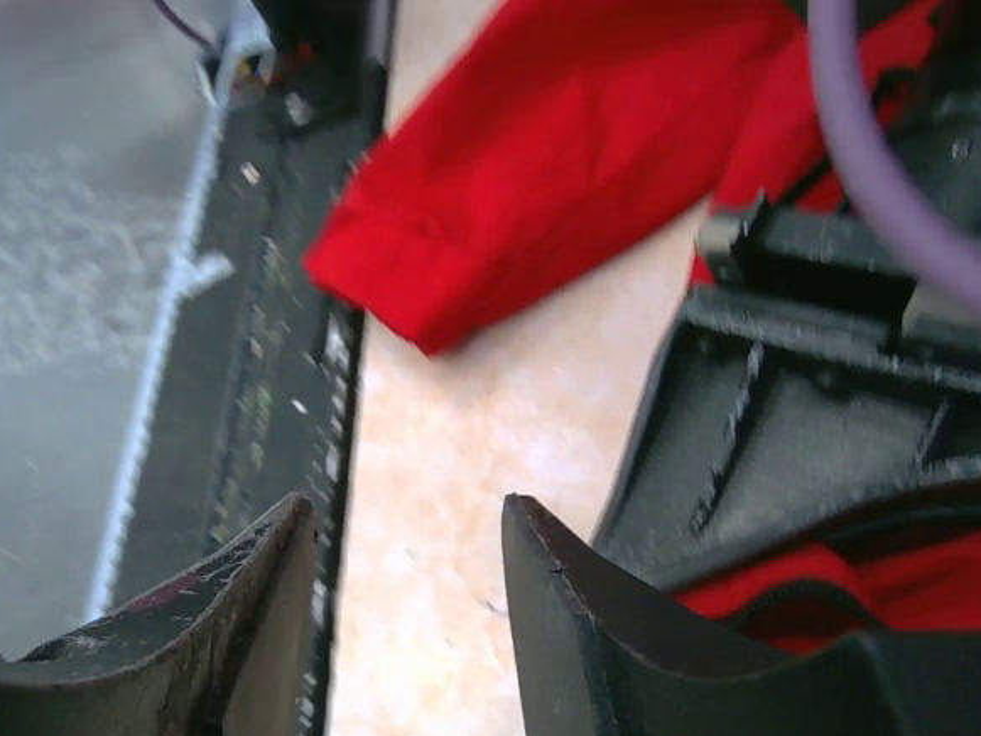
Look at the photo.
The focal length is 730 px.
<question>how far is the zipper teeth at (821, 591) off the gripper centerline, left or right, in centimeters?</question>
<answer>8.6 cm to the right</answer>
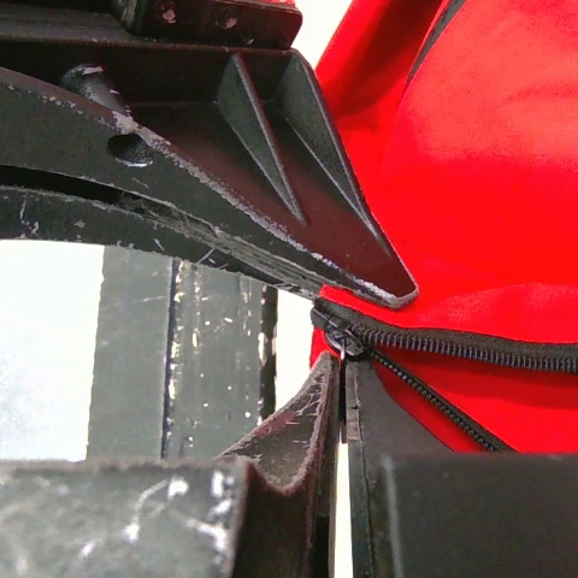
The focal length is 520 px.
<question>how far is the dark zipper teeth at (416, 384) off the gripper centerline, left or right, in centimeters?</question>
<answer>1.8 cm to the right</answer>
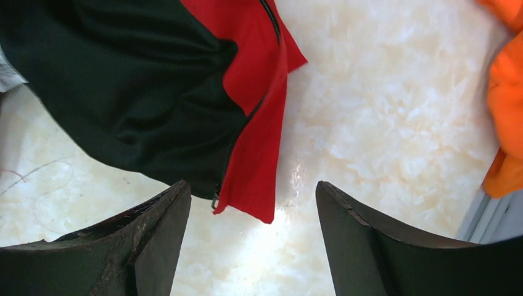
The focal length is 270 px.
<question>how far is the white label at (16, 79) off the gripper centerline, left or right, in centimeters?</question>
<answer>20.6 cm to the left</answer>
